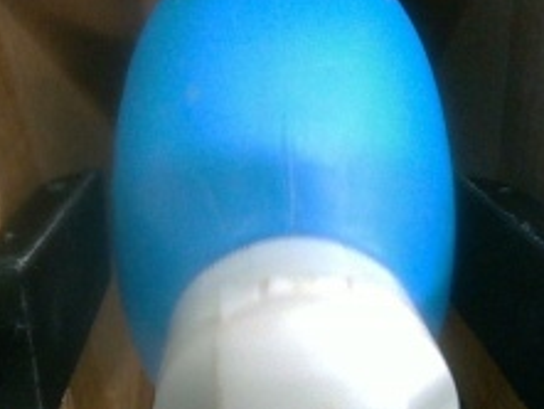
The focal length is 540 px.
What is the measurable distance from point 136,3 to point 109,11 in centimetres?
4.4

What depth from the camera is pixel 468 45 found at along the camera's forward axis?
0.386 ft

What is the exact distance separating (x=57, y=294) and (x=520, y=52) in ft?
0.285

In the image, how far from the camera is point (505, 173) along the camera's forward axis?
0.093 meters

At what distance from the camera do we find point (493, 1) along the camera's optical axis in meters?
0.106

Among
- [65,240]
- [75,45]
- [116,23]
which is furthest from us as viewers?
[116,23]

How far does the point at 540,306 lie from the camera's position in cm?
7.5

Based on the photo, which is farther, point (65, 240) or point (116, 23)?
point (116, 23)

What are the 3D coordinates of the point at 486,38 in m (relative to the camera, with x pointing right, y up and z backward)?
(0.042, 0.033, -0.110)

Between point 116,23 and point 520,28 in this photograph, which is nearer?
point 520,28

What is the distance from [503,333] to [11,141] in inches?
3.17

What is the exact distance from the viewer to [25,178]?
82mm

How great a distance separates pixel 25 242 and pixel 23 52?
0.160ft

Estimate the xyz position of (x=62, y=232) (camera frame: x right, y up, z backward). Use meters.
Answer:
(-0.030, -0.004, -0.075)

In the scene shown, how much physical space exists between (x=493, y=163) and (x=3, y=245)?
0.084 metres

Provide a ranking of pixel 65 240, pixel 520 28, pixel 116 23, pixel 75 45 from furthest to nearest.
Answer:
pixel 116 23
pixel 75 45
pixel 520 28
pixel 65 240

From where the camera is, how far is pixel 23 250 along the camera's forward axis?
66 millimetres

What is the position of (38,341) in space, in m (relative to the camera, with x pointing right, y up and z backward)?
(-0.030, -0.018, -0.067)

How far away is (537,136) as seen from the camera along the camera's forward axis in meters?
0.088

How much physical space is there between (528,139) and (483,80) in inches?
1.24

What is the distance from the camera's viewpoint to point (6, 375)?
67mm

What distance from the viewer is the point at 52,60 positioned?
114 millimetres
